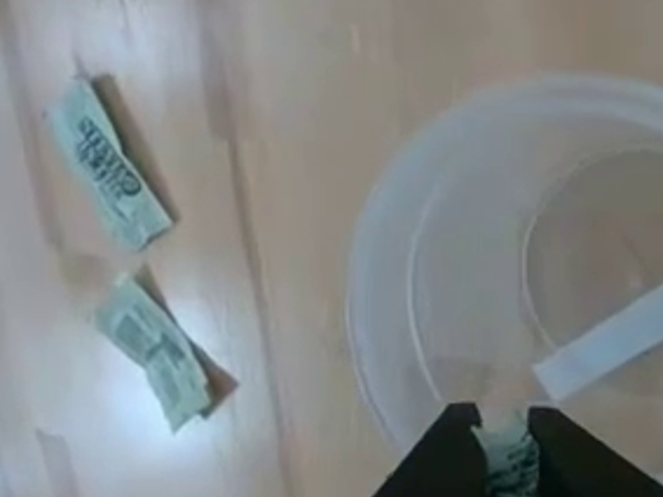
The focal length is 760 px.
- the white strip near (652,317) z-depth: 19 cm.
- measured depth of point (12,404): 40 cm.
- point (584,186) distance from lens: 20 cm.
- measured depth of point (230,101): 26 cm.
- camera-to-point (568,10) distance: 19 cm.
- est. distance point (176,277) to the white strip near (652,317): 18 cm.
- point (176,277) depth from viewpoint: 30 cm.
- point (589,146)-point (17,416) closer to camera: Point (589,146).
